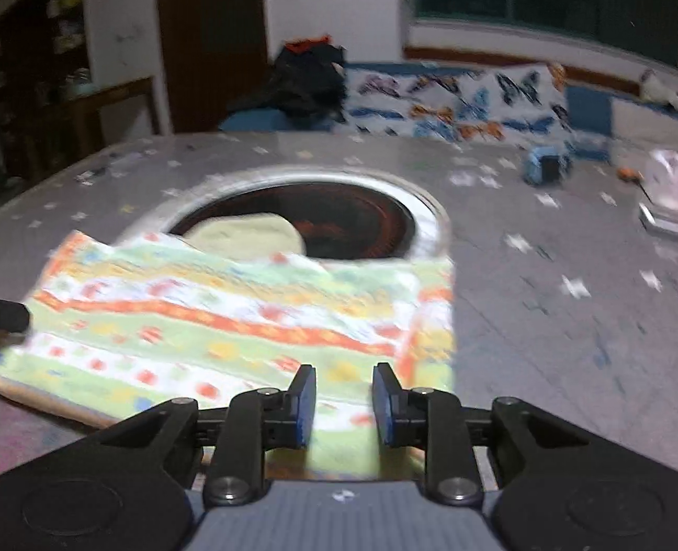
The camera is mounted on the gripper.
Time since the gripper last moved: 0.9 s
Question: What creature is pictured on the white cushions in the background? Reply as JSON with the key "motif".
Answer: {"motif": "butterfly"}

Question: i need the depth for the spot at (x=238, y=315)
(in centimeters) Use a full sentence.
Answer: The camera sees the spot at (x=238, y=315) at a depth of 21.2 cm.

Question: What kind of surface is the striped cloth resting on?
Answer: A grey tabletop with star-like marks

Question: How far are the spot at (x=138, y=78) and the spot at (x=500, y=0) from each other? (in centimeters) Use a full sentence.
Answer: The spot at (x=500, y=0) lies at a distance from the spot at (x=138, y=78) of about 266.6 cm.

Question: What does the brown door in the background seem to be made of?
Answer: Wood

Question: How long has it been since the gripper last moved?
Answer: The gripper last moved 0.9 s ago.

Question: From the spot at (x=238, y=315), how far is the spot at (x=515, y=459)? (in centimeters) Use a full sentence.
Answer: The estimated distance from the spot at (x=515, y=459) to the spot at (x=238, y=315) is 17.5 cm.

